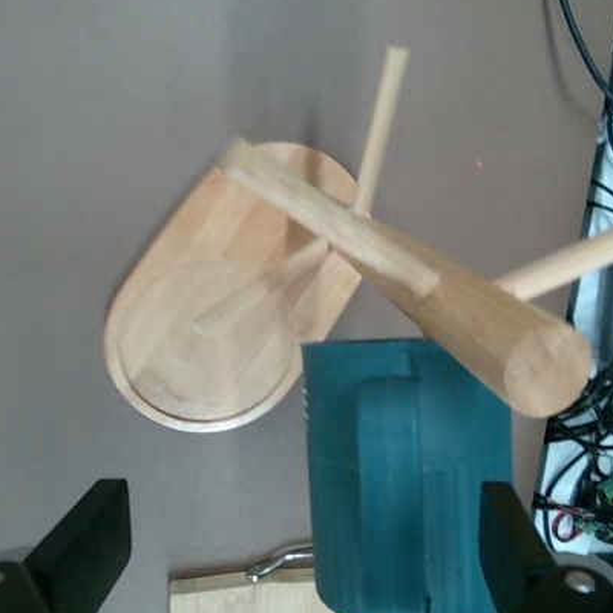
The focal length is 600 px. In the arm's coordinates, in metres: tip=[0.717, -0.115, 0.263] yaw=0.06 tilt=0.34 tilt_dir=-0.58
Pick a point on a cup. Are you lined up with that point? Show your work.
Cup: pixel (405, 486)
Going straight down, the gripper lands at: (221, 280)
Error right in the picture: about 0.032 m
Error up in the picture: about -0.001 m
Picture right, in the arm's axes = (cos(yaw), sin(yaw)) = (cos(0.06), sin(0.06)) = (0.998, 0.060)
Picture up, in the arm's axes = (-sin(yaw), cos(yaw)) = (-0.060, 0.998)
Move = error right * picture right + error up * picture up = 0.032 * (0.998, 0.060) + (-0.001) * (-0.060, 0.998) = (0.032, 0.001) m
Target = tip + move = (0.717, -0.115) + (0.032, 0.001) = (0.749, -0.114) m
Length of the move = sqrt(0.032^2 + 0.001^2) = 0.032 m
Lined up (within 0.02 m)? 0.032 >= 0.02, so no
